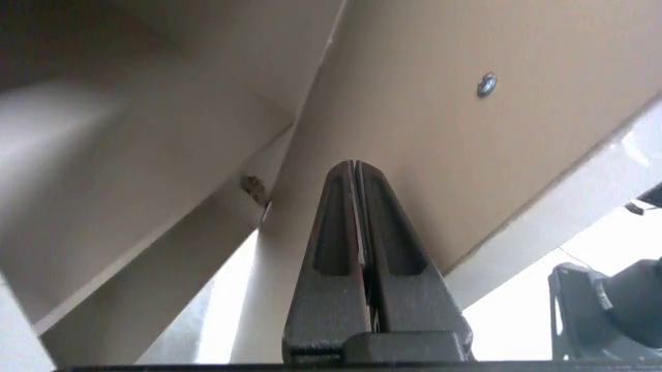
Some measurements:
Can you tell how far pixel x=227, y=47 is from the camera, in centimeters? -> 44.5 centimeters.
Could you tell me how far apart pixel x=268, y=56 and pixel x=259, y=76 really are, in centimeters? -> 3.3 centimeters.
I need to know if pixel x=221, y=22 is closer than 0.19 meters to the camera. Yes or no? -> No.
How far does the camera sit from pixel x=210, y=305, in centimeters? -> 67.4 centimeters.
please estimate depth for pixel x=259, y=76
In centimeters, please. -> 45.6 centimeters.
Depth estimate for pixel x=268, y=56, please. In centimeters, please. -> 43.6 centimeters.
